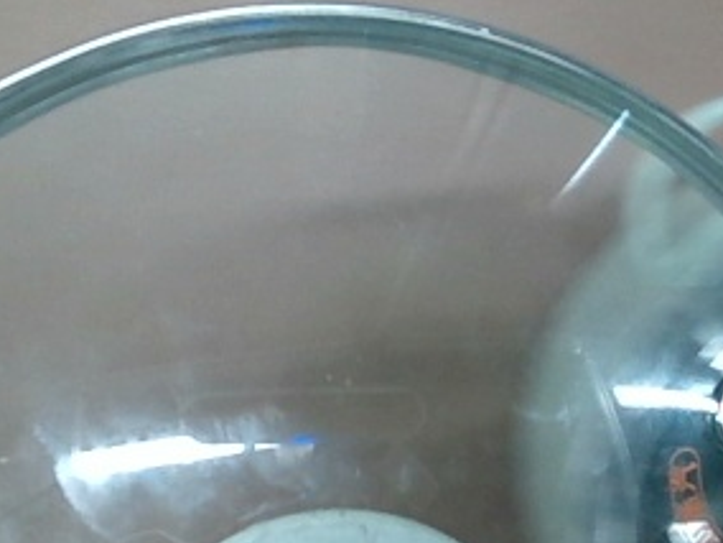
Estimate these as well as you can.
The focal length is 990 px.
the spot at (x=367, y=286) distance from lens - 15.8 inches
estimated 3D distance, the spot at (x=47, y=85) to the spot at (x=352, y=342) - 9.4 inches
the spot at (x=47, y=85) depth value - 7.3 inches
